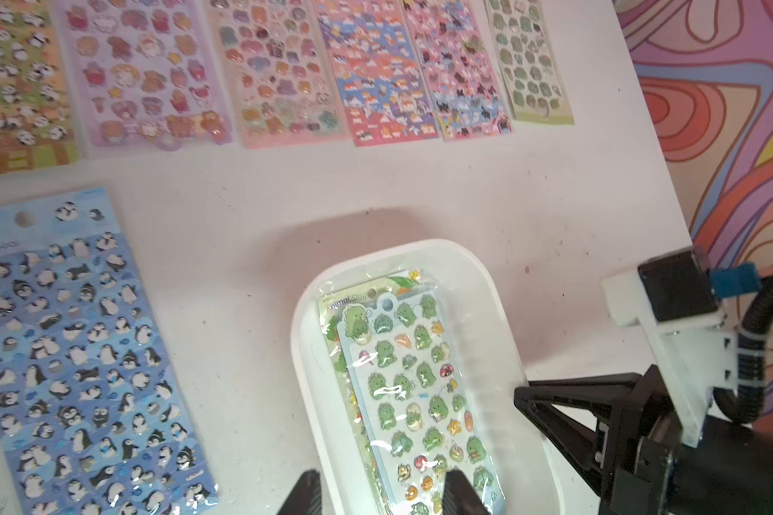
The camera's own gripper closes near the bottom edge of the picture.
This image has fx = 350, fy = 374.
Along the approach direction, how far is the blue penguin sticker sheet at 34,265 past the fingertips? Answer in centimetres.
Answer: About 14.8 cm.
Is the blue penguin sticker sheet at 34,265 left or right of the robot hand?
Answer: Left.
